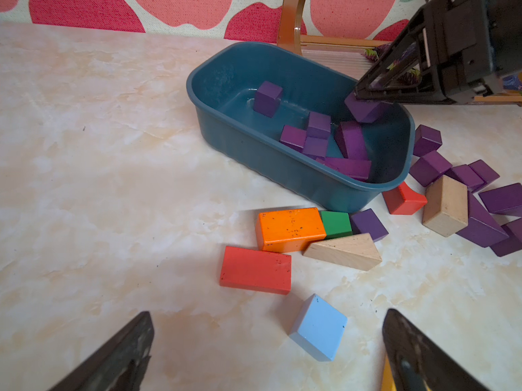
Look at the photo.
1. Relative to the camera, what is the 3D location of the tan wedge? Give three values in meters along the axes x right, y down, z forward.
(0.068, 0.049, 0.199)
